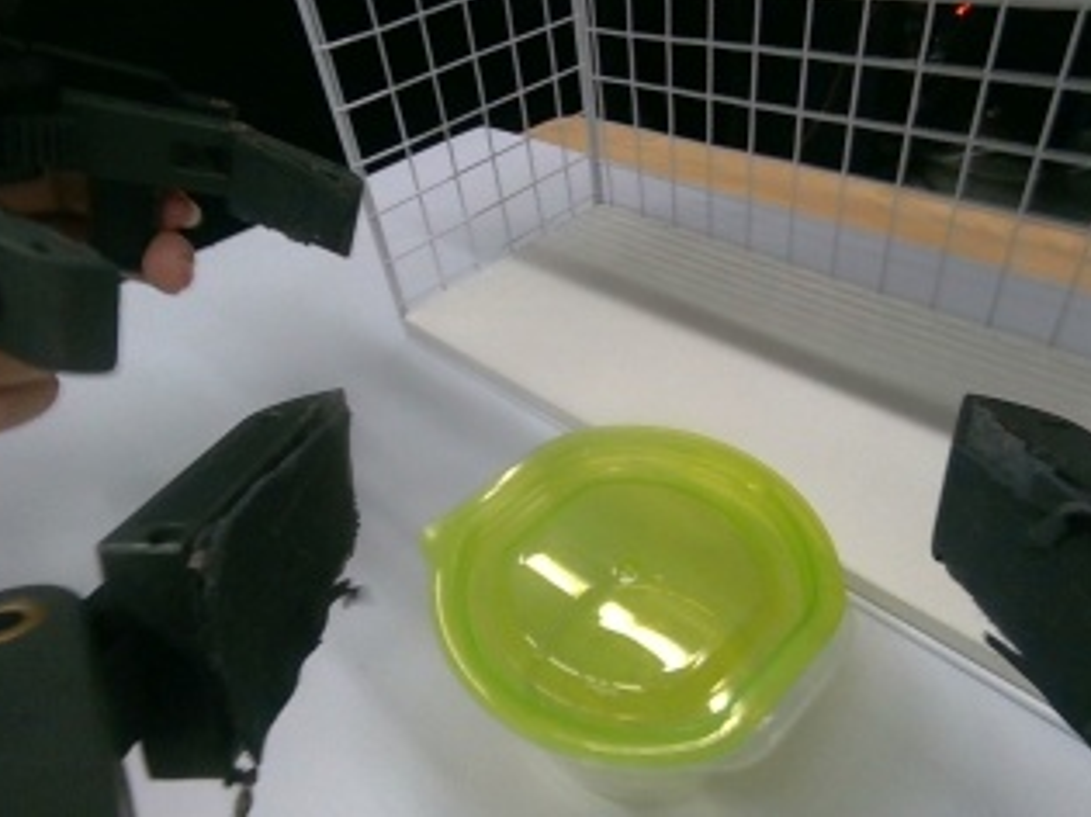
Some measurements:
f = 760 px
Can you estimate how wide the container at (635, 600) actually is? I need it in centimetres. A rough figure will do. Answer in JSON.
Answer: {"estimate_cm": 10}
distance from camera to the container at (635, 600)? I need it in centimetres. A rough figure will do. Answer in JSON.
Answer: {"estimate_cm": 20}
